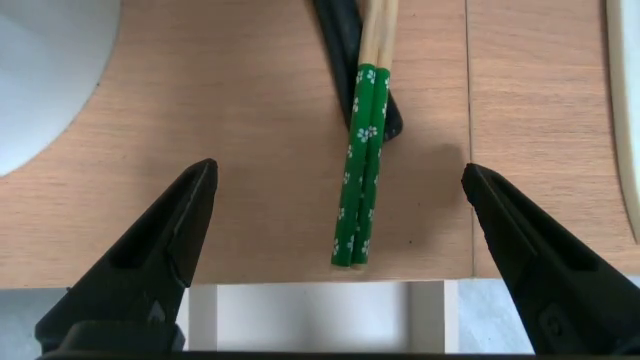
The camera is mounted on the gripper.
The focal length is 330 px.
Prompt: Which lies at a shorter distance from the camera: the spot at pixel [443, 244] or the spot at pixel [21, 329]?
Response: the spot at pixel [443, 244]

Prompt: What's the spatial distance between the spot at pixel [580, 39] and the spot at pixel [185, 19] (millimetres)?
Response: 194 millimeters

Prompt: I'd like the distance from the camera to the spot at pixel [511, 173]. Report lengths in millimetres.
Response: 160 millimeters

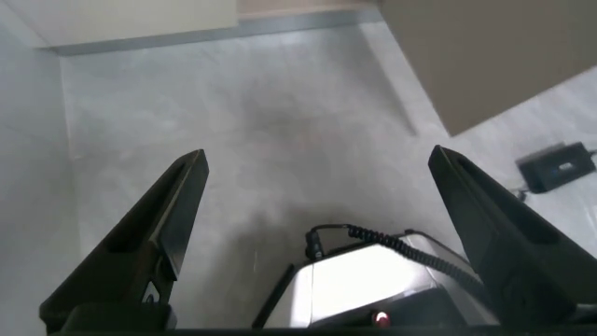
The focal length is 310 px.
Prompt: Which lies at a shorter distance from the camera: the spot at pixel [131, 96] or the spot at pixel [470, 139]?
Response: the spot at pixel [131, 96]

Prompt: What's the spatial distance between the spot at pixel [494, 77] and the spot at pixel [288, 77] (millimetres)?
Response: 456 millimeters

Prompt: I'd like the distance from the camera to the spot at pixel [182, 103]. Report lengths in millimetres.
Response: 722 millimeters

